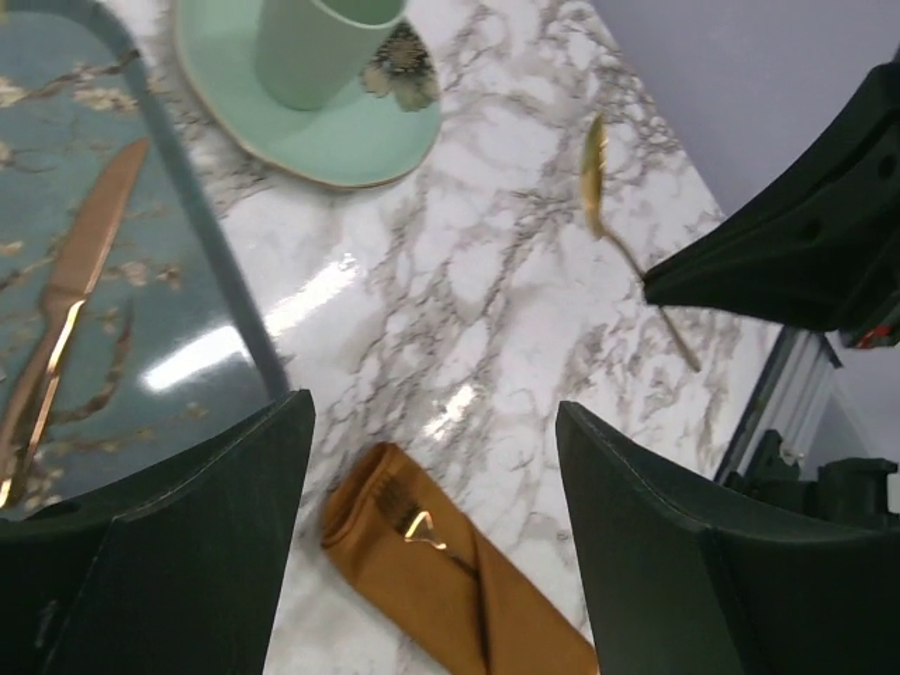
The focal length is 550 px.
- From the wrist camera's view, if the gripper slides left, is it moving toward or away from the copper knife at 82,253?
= toward
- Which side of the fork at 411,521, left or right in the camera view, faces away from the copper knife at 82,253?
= right
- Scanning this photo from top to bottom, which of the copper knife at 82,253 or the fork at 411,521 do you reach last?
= the fork
